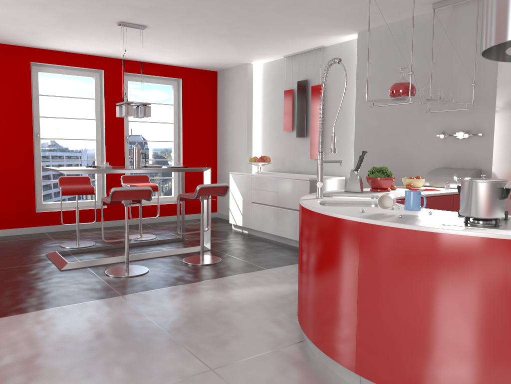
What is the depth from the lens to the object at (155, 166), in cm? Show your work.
Edges: (145, 166), (162, 166)
Actual span across the line of sight: about 20.3 cm
Apparent span = 162 - 145 = 17 px
Focal length: about 440 px
Depth = focal length * actual span / apparent span = 440 * 20.3 / 17 = 525.4 cm
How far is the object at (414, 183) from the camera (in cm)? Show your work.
Edges: (402, 181), (424, 182)
Actual span across the line of sight: about 20.7 cm
Apparent span = sqrt((424 - 402)^2 + (182 - 181)^2) = 22 px
Depth = focal length * actual span / apparent span = 440 * 20.7 / 22 = 414.0 cm
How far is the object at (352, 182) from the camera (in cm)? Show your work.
Edges: (353, 169), (353, 192)
Actual span across the line of sight: about 18.1 cm
Apparent span = 192 - 169 = 23 px
Depth = focal length * actual span / apparent span = 440 * 18.1 / 23 = 346.3 cm
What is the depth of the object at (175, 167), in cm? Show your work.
Edges: (165, 166), (183, 166)
Actual span across the line of sight: about 21.3 cm
Apparent span = 183 - 165 = 18 px
Depth = focal length * actual span / apparent span = 440 * 21.3 / 18 = 520.7 cm
